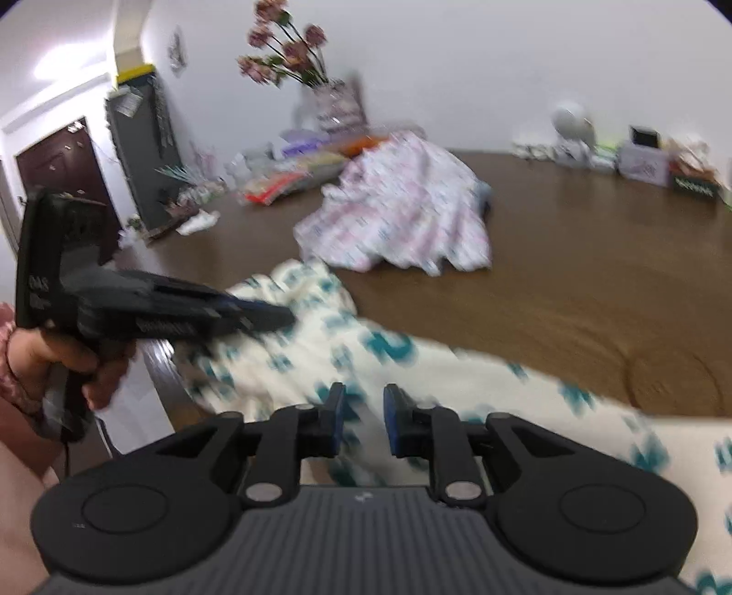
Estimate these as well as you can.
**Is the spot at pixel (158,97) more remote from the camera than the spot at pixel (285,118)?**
yes

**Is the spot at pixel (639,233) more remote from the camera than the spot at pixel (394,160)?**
no

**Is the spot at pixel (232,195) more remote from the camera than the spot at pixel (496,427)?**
yes

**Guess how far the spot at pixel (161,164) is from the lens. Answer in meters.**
2.56 m

